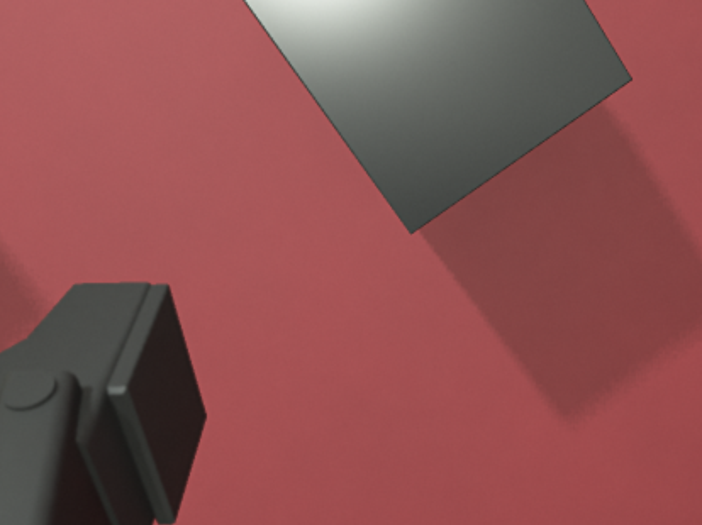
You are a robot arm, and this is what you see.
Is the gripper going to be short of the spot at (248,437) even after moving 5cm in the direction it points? yep
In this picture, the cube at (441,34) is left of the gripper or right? left
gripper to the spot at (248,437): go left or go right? left
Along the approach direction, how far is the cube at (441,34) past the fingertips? about 79mm
